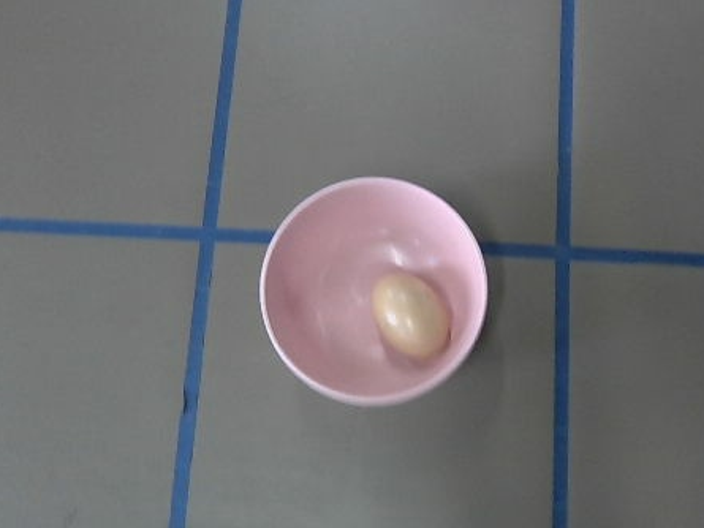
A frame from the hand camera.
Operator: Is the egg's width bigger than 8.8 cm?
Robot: No
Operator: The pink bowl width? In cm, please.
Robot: 13
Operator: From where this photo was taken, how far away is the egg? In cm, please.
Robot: 45
